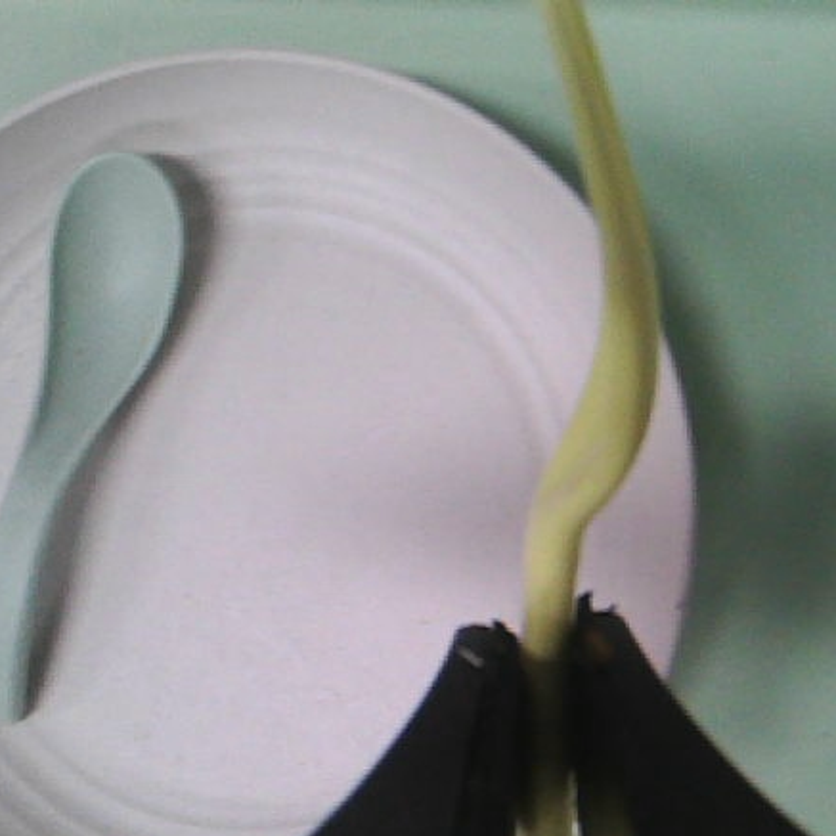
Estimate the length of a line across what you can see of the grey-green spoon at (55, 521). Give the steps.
Actual span: about 15.3 cm
Opposite edges: (11, 720), (139, 156)
Span in the image = sqrt((139 - 11)^2 + (720 - 156)^2) = 578 px
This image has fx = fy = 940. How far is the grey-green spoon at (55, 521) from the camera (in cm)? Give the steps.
Distance from the camera = focal length * actual span / span in the image = 940 * 15.3 / 578 = 24.9 cm
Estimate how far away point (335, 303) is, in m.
0.254
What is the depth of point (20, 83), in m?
0.261
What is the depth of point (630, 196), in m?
0.143
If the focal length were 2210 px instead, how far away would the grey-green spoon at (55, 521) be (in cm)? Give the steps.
Distance from the camera = focal length * actual span / span in the image = 2210 * 15.3 / 578 = 58.5 cm
